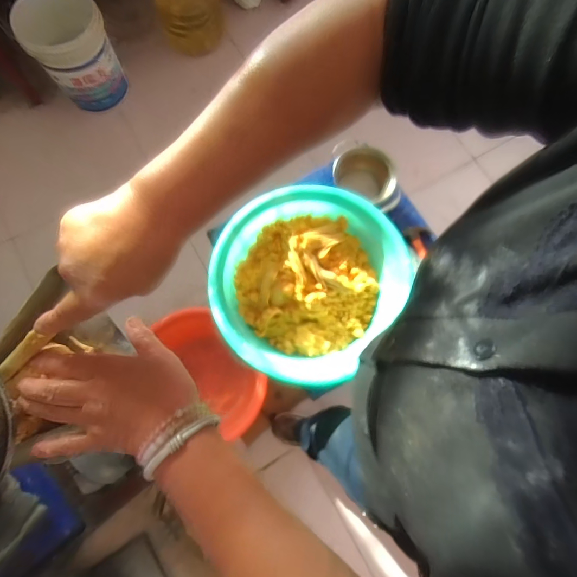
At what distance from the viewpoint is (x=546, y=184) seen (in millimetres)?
194

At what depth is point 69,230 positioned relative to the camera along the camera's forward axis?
0.27 m

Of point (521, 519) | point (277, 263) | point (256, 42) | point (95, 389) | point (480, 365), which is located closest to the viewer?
point (521, 519)

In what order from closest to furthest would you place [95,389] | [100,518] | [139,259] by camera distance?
[139,259] → [95,389] → [100,518]

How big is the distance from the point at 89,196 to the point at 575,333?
2037 mm

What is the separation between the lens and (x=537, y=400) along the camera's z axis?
157mm

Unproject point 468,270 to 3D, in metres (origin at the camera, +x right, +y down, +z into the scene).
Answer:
(0.108, -0.011, 0.217)

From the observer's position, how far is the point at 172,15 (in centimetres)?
159.4

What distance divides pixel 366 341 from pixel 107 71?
62.52 inches

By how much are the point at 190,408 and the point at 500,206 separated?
0.880ft

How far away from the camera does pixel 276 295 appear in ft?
2.86

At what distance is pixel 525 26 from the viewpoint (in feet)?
0.60

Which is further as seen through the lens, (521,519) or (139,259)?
(139,259)

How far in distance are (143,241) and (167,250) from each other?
0.02 m

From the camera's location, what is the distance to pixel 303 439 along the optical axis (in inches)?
48.07

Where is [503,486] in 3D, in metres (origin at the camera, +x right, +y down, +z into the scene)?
(0.094, 0.087, 0.159)

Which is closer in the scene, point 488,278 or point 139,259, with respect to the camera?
point 488,278

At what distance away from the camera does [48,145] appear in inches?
66.61

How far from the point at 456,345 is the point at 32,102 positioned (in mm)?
2127

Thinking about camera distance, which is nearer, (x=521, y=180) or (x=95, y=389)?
(x=521, y=180)

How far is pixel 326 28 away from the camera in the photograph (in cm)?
23.1

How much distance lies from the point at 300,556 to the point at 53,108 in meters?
2.07

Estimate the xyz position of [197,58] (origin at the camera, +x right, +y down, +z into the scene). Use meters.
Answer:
(-0.472, -1.187, 1.874)
